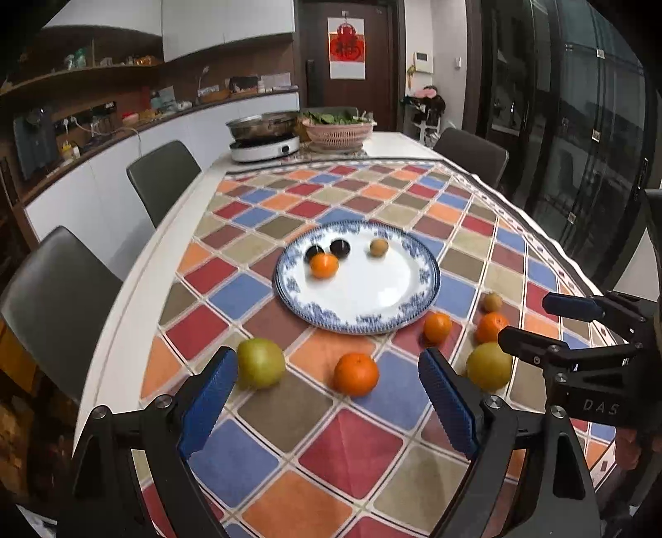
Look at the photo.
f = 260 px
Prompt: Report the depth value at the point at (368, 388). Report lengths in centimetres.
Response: 20.2

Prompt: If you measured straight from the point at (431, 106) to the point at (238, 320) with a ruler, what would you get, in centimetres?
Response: 221.7

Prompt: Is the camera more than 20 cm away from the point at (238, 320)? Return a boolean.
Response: True

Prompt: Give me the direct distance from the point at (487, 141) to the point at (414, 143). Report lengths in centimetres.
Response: 34.4

